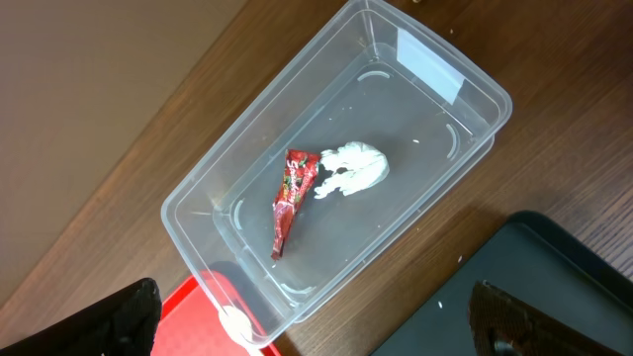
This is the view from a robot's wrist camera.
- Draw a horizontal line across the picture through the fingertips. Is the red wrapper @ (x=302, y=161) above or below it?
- Above
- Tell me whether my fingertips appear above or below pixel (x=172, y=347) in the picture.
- Above
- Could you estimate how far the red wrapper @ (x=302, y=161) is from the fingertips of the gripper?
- 29.7 cm
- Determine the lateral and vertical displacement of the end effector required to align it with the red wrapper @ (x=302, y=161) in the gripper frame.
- Left 1.6 cm, then down 7.2 cm
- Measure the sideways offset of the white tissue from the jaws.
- Right 4.7 cm
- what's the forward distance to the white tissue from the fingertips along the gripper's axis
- 26.2 cm
